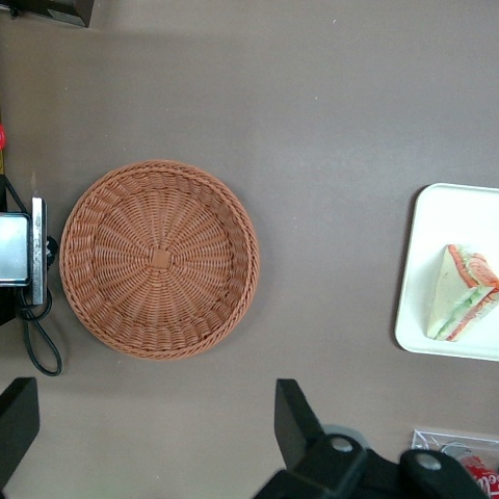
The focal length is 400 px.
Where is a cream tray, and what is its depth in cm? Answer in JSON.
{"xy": [438, 259], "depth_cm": 62.1}
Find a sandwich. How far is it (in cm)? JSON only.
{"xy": [466, 294], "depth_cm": 53.9}
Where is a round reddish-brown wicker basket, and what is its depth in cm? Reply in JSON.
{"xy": [157, 259], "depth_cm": 62.5}
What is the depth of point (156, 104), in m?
0.614
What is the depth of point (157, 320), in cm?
63.8
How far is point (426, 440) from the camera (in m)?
0.653
